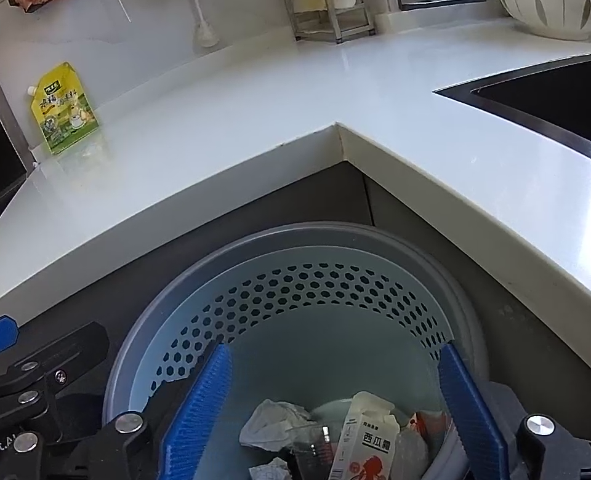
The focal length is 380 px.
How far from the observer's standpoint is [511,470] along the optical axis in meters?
0.057

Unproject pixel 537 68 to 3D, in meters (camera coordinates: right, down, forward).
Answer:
(0.253, -0.191, 0.317)

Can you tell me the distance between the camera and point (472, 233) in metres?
0.184

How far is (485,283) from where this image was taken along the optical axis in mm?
215

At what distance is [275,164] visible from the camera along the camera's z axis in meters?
0.305

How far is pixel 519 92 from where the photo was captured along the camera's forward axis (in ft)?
1.012

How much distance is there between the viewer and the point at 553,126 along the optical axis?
21.4cm

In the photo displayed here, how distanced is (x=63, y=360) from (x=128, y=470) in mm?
85

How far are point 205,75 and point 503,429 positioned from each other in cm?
82.9

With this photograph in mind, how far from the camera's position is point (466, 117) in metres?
0.253

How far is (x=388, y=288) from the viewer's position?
0.975 feet

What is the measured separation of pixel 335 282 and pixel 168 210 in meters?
0.156

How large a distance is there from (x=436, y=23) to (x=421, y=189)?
569 mm

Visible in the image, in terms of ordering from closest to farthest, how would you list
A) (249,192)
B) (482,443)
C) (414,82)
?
(482,443)
(249,192)
(414,82)

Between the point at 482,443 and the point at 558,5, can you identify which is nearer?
the point at 482,443

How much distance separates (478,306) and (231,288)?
0.688ft

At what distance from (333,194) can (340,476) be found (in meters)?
0.263

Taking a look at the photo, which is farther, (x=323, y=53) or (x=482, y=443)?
(x=323, y=53)

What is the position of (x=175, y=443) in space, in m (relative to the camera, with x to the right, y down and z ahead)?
(-0.028, 0.045, 0.074)

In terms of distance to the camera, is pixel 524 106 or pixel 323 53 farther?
pixel 323 53

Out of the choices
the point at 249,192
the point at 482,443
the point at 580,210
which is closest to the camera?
the point at 482,443

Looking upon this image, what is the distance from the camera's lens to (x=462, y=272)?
0.780 ft

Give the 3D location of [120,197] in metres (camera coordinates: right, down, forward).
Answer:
(-0.163, -0.041, 0.325)
